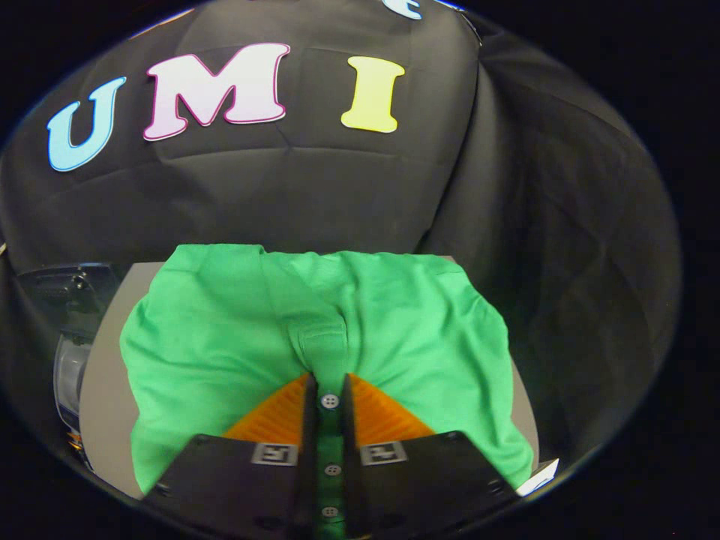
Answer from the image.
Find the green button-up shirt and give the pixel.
x=203, y=352
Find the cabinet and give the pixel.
I'd need a view that shows the cabinet, and this one doesn't.
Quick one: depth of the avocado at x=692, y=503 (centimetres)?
I can't answer that: there isn't an avocado in the photo.
